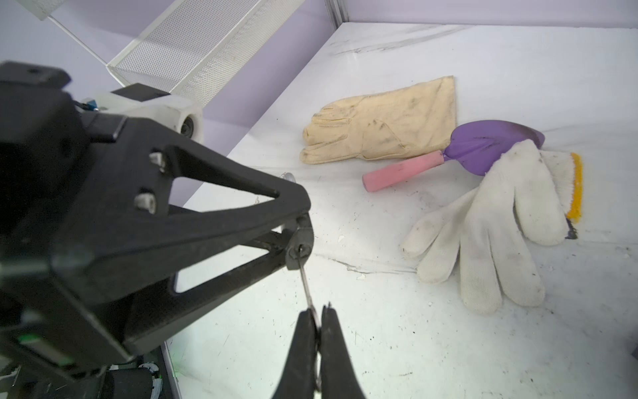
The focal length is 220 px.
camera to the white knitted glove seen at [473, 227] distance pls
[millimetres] approx. 232 mm
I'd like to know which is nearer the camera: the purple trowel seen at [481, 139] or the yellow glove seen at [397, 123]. the purple trowel
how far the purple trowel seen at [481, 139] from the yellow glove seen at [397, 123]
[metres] approx. 0.119 m
